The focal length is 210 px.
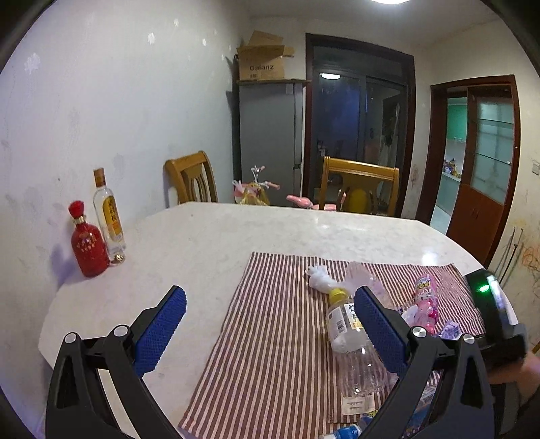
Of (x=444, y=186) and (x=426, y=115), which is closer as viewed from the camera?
(x=426, y=115)

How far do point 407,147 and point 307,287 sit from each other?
2817mm

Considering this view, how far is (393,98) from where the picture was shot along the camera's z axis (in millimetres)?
2071

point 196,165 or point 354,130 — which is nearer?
point 196,165

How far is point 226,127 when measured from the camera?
64.20 inches

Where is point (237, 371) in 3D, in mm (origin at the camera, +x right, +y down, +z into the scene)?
(-46, 206, 247)

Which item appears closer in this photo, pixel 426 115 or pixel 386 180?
pixel 386 180

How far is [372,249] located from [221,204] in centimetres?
60.3

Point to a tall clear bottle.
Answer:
(108,220)

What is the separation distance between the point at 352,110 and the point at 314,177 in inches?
42.44

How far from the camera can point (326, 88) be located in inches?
84.38

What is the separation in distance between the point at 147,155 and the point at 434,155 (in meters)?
3.206

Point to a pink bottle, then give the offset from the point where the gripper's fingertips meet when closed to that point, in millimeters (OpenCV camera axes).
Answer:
[425, 301], offset (299, 104, 168)

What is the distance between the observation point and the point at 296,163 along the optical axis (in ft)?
6.019

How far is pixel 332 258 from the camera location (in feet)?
1.697

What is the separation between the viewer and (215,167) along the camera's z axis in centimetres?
154.4

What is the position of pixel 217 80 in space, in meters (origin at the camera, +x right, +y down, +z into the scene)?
(-0.402, -1.135, 1.268)

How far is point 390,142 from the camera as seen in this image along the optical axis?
241.8 centimetres

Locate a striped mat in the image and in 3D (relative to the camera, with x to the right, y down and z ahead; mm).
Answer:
(270, 341), at (1, 180, 299)

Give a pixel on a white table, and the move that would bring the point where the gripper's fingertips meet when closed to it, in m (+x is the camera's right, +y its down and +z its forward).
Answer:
[216,242], offset (-0.150, 0.005, 0.444)

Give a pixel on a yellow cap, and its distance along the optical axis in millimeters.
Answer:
(337, 295), 346 millimeters

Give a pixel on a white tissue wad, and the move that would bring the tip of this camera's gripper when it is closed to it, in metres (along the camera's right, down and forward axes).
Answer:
(319, 277), offset (0.101, 0.064, 0.277)

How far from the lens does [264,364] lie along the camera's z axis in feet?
0.852
